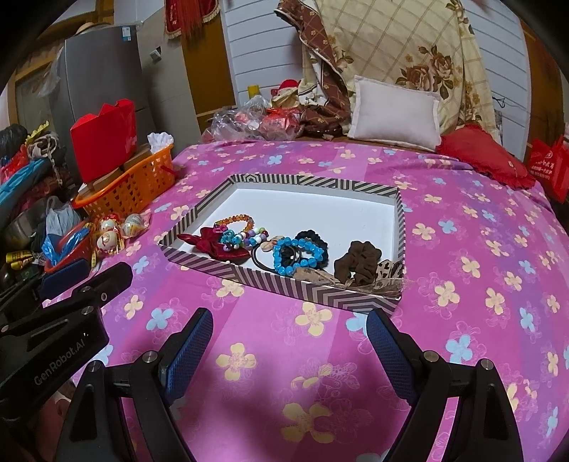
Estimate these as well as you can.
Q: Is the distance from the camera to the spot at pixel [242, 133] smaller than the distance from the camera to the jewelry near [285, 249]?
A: no
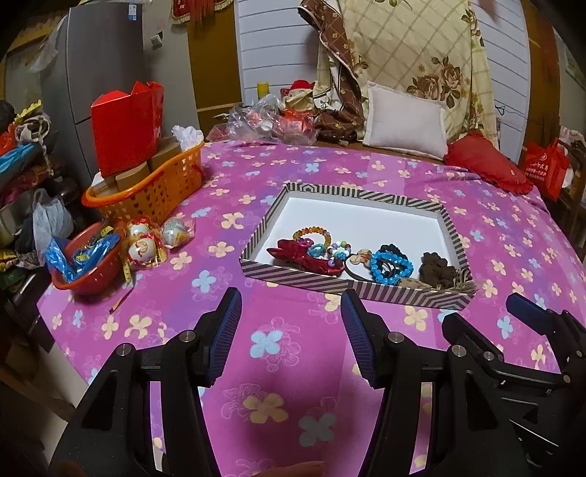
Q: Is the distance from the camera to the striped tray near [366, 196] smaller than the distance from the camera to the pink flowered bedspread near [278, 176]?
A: yes
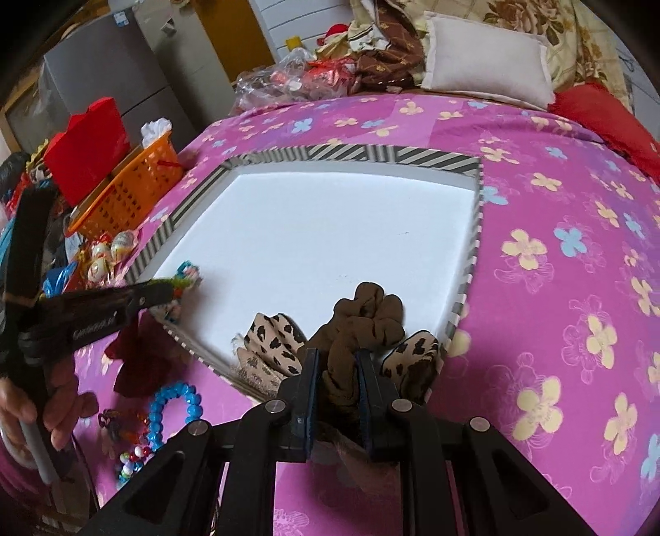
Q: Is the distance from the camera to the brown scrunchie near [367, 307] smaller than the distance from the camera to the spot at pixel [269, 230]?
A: yes
